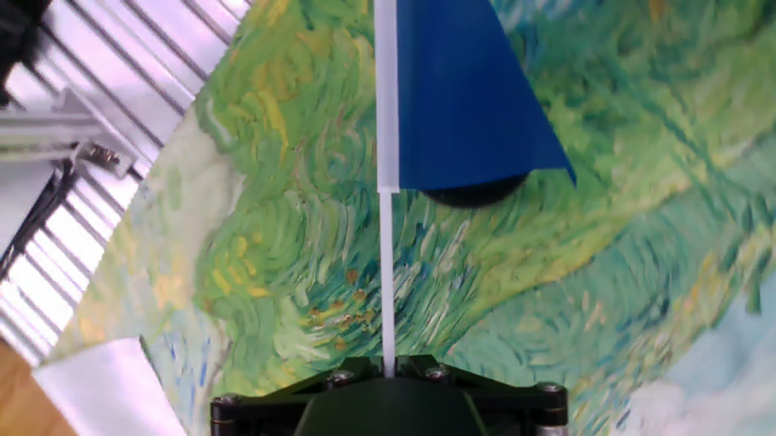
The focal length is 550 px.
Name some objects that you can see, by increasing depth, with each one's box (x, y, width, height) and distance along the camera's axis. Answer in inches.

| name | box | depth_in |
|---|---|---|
| black round object | [423, 173, 107, 35] | 14.3 |
| white cable connector | [0, 90, 136, 88] | 19.0 |
| metal wire rack | [0, 0, 251, 366] | 19.9 |
| white paper | [33, 338, 153, 98] | 22.5 |

